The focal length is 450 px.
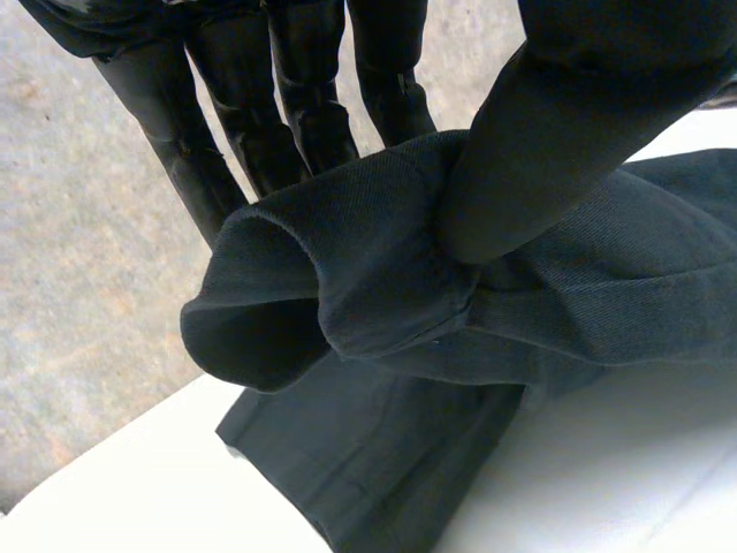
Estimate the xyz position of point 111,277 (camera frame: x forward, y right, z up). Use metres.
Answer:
(0.583, -0.335, 0.004)

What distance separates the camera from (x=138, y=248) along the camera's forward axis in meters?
0.590

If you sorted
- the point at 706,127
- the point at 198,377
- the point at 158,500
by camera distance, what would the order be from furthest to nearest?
the point at 198,377 > the point at 706,127 > the point at 158,500

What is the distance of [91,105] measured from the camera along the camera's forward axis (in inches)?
21.50

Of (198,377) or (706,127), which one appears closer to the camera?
(706,127)

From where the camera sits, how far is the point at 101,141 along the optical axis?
0.556 meters

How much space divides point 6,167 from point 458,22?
0.658 meters

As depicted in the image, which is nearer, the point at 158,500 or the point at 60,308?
the point at 158,500

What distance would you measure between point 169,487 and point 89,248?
0.317 m

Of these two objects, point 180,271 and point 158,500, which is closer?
point 158,500

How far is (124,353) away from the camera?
0.603m

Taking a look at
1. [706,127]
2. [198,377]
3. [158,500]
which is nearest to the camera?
[158,500]

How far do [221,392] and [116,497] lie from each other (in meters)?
0.153

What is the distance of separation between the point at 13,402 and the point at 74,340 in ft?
0.336

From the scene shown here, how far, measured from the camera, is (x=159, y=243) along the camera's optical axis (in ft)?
1.964

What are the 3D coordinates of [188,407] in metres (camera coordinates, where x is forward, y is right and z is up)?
(0.578, -0.233, -0.163)

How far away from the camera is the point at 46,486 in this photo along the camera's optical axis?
0.571 meters

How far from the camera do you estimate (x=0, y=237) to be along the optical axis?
20.96 inches

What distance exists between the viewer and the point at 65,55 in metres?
0.529

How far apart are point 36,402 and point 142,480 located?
0.701 feet

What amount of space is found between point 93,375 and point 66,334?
0.209ft

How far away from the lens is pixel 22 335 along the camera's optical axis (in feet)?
1.823

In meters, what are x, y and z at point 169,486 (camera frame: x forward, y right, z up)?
(0.448, -0.199, -0.206)
